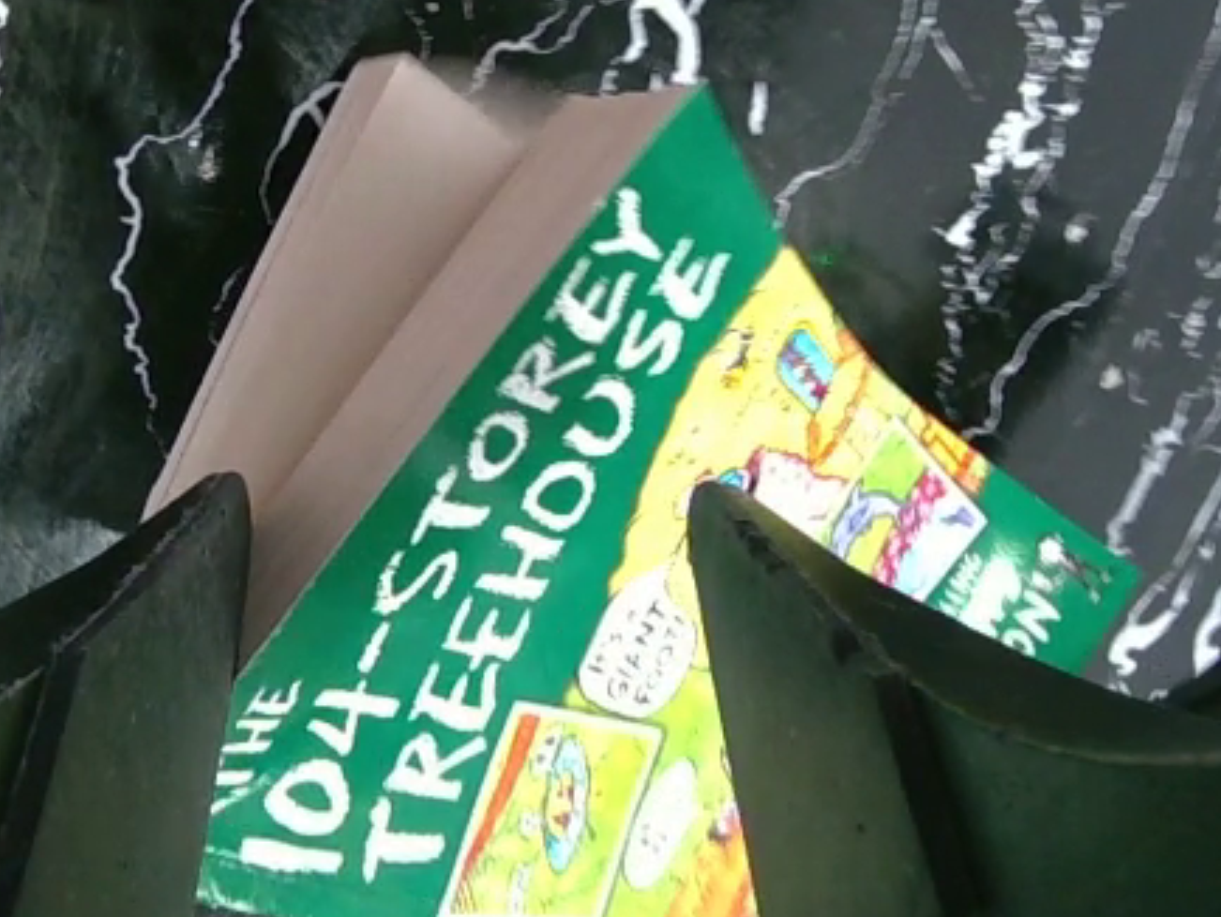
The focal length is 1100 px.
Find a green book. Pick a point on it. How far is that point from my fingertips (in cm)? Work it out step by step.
Where the fingertips would meet: pixel (485, 516), depth ~ 14.9 cm
Green book: pixel (474, 403), depth ~ 15.3 cm
Ahead = object depth - fingertip depth = 15.3 - 14.9 = 0.4 cm
Right of the fingertips ~ -0.2 cm
Down from the fingertips ~ -1.5 cm
Distance = sqrt(ahead**2 + right**2 + down**2) = sqrt(0.4**2 + (-0.2)**2 + (-1.5)**2) = 1.6 cm
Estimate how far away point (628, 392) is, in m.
0.169
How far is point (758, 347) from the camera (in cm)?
18.5
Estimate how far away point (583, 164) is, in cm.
16.5
